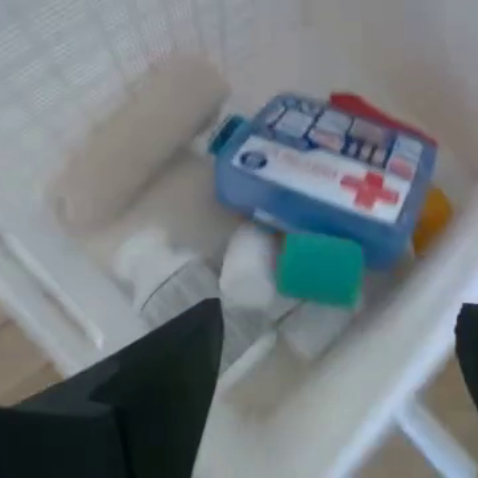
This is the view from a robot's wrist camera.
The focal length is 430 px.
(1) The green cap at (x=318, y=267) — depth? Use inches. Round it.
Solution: Approximately 12 in.
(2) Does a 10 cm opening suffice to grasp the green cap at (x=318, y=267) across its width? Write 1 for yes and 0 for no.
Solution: 1
